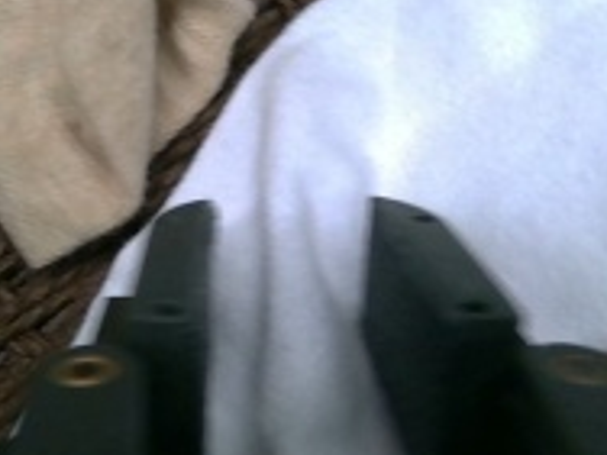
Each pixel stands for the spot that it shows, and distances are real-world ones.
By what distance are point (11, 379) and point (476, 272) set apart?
8.5cm

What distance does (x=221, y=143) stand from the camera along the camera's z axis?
11.4cm

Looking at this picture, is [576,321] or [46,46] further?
[46,46]

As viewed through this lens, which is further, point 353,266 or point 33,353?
point 33,353

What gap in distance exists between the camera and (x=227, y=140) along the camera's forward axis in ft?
0.37

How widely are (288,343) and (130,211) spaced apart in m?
0.04

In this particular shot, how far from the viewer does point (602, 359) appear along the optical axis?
0.249 ft

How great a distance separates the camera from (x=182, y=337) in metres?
0.07

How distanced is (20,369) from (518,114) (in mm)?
94

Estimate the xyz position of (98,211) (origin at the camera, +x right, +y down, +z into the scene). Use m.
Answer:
(-0.037, -0.003, 0.123)

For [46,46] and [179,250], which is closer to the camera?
[179,250]

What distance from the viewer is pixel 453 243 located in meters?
0.09

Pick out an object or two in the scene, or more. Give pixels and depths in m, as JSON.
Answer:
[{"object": "tan sock", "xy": [50, 11], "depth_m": 0.123}, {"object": "white sock", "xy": [531, 75], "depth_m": 0.105}]

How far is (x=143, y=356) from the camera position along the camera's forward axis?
0.242 feet

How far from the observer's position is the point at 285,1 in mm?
137

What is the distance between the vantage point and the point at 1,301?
0.409 ft

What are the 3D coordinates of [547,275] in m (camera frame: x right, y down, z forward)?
(0.032, 0.006, 0.098)

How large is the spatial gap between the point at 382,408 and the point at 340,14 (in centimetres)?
6.4
